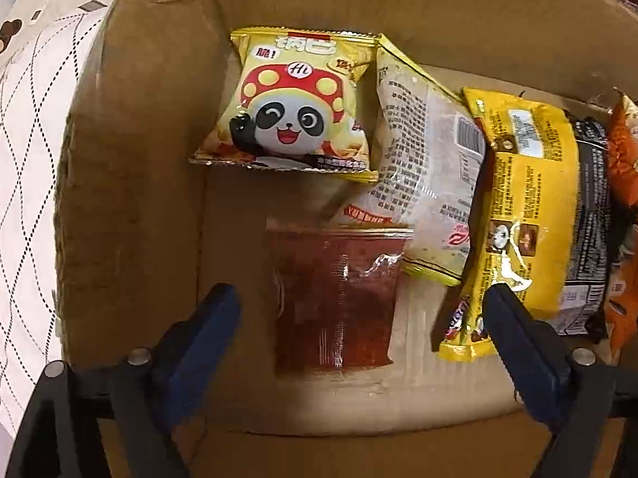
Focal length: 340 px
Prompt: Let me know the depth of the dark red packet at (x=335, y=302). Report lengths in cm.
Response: It's roughly 14.5 cm from the lens.

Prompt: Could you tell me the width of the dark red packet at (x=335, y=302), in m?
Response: Somewhere near 0.054 m.

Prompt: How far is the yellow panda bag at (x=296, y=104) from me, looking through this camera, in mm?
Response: Looks like 137 mm.

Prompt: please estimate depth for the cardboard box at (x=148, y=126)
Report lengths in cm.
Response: Looks like 10.7 cm.

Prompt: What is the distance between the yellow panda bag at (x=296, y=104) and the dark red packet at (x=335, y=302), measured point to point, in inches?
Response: About 3.4 in apart.

